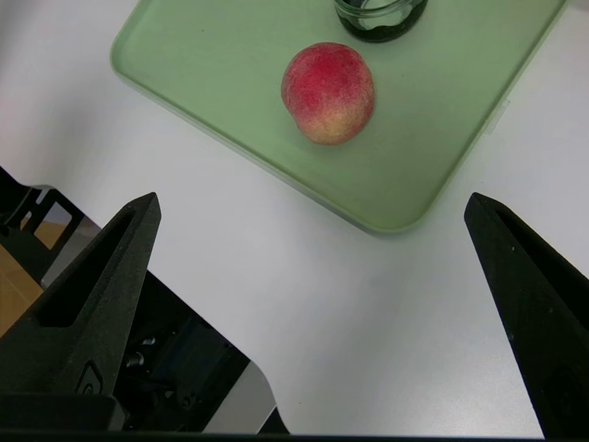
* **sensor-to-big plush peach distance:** 11 inches
